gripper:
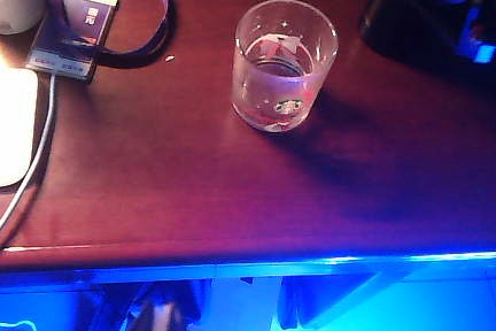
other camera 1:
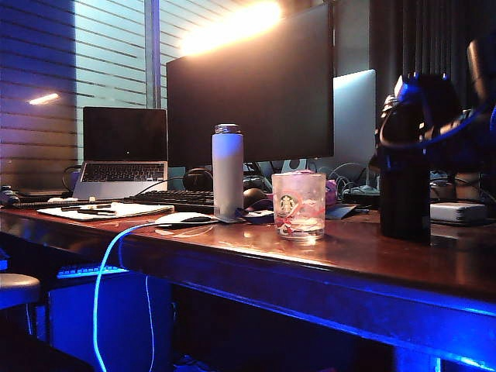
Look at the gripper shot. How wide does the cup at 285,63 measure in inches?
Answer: 3.0
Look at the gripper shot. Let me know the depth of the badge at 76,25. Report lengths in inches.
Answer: 19.9
